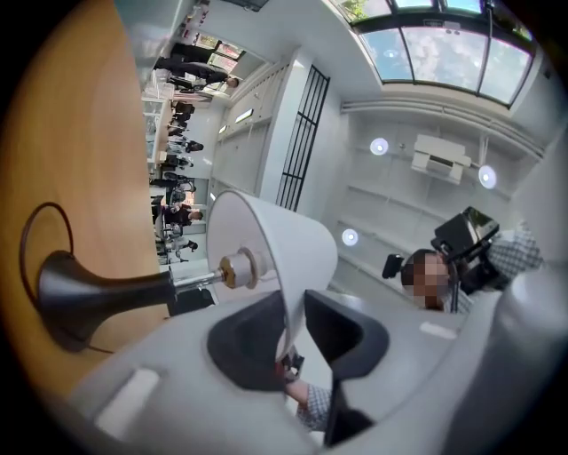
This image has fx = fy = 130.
> Say which is nearer to the lens: point (343, 156) or point (259, 166). Reply in plain English.
It looks like point (259, 166) is nearer.
> Say which is nearer to the lens: point (347, 225) or point (394, 131). Reply in plain English.
It looks like point (394, 131) is nearer.
> Say which is nearer to the lens: point (302, 190) or point (361, 218). Reply in plain English.
It looks like point (302, 190) is nearer.
> depth from camera for point (362, 115)
Roughly is fine. Reply in plain English.
Roughly 12 feet from the viewpoint.
> Distance of point (394, 131) relative to point (259, 166)? Roughly is fine. Reply in plain English.
Best guess: 15 feet.
